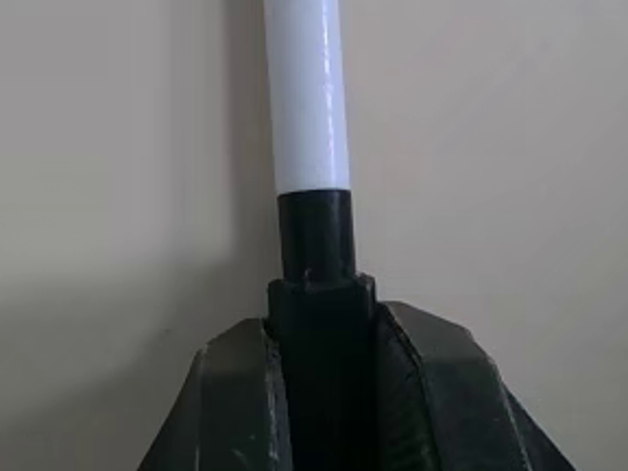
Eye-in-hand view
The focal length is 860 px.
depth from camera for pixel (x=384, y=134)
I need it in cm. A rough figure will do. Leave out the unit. 10
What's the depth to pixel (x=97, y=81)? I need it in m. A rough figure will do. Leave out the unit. 0.09
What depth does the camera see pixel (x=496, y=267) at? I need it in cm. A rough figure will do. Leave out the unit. 11
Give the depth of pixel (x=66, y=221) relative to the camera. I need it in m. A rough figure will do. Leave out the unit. 0.09
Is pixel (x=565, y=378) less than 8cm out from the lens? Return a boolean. False
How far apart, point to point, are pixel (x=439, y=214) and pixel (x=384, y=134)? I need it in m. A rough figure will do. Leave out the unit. 0.01
